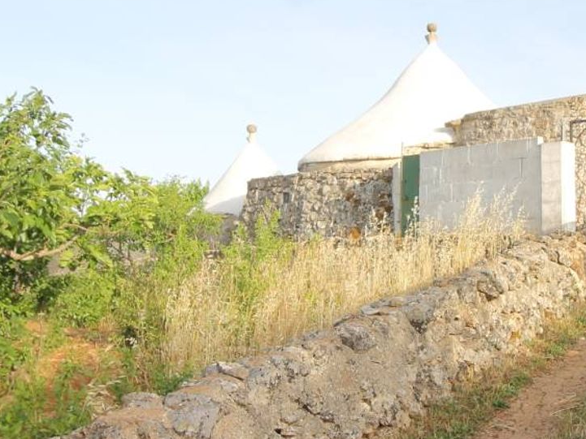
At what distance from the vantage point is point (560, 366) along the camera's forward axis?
6002 millimetres

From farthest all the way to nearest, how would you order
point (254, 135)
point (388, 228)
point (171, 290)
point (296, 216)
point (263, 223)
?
point (254, 135) > point (296, 216) > point (388, 228) > point (263, 223) > point (171, 290)

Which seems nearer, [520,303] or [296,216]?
[520,303]

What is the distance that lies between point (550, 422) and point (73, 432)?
2945 millimetres

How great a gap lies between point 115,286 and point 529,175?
5.50 metres

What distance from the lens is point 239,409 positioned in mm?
3850

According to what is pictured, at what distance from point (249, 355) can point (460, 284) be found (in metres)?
2.28

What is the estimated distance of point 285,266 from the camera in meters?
7.25

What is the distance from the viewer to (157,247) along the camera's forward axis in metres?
7.75

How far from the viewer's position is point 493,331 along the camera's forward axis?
6335mm

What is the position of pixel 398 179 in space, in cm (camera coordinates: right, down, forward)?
(193, -71, 1317)

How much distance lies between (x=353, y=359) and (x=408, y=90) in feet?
46.7

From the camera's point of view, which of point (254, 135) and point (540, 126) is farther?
point (254, 135)

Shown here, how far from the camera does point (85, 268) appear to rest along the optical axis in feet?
20.8

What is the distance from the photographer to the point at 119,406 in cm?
459

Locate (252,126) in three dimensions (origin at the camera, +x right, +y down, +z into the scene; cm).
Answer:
(-116, -306, 2564)

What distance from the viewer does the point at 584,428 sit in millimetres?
4293

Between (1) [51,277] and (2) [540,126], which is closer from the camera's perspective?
(1) [51,277]

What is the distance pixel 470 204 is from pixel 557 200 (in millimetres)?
1207

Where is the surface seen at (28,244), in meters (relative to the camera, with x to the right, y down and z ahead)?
(-1.78, 0.19, 5.67)

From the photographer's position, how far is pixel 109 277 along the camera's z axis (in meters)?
6.64

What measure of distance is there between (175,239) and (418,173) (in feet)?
17.8

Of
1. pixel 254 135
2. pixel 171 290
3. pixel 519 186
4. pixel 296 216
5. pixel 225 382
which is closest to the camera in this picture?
pixel 225 382
